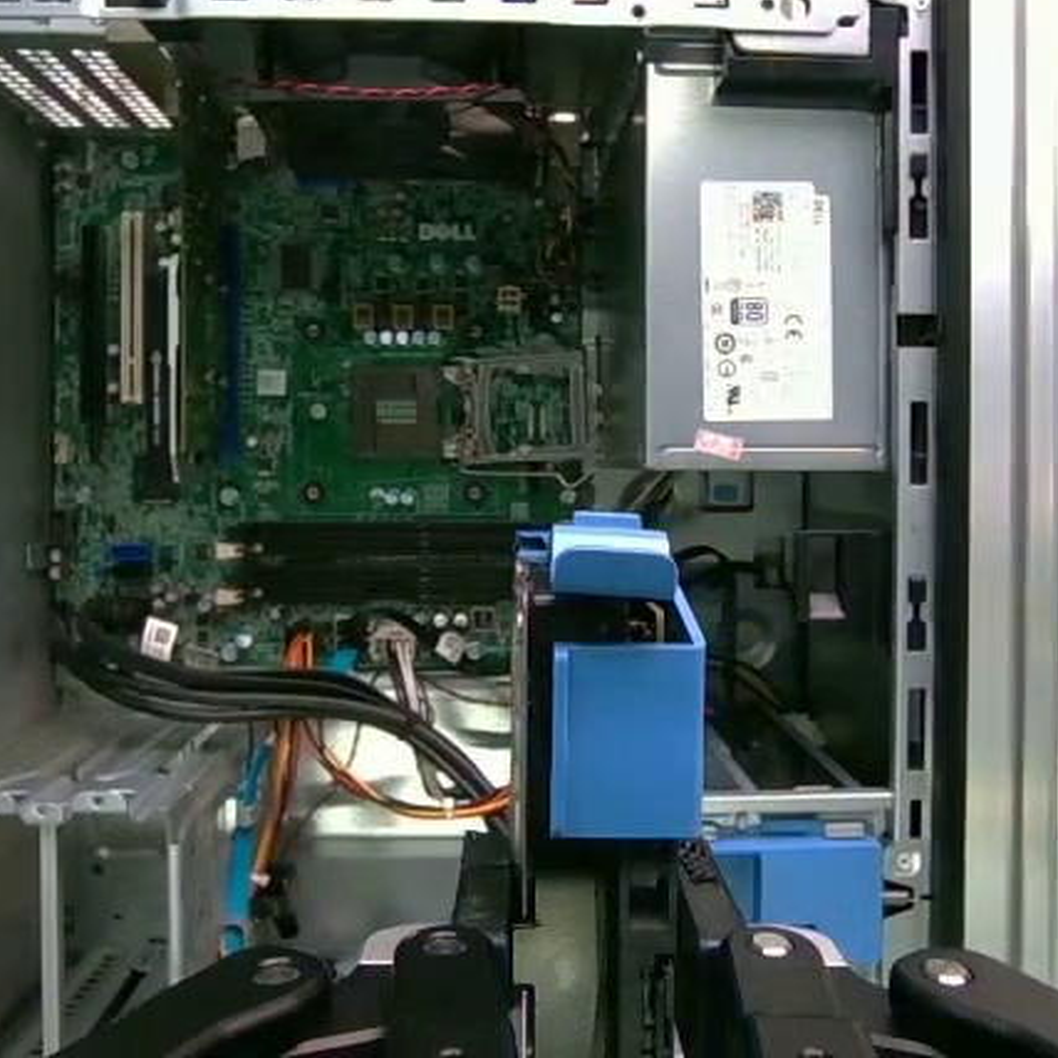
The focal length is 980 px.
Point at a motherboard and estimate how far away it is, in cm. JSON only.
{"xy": [323, 382], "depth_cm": 45.2}
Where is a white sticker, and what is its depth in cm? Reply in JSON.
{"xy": [764, 229], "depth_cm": 31.8}
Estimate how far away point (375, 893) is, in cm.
47.4
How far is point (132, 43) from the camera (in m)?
0.35
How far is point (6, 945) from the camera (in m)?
0.40
